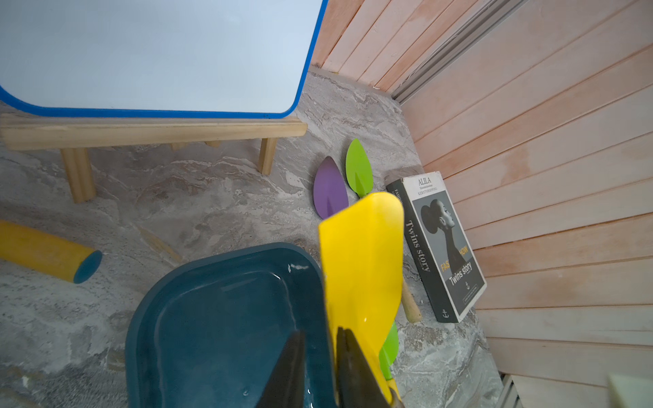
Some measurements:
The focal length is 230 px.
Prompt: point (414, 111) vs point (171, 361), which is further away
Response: point (414, 111)

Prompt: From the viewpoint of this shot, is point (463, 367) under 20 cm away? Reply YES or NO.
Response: NO

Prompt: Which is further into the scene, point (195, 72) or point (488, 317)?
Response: point (488, 317)

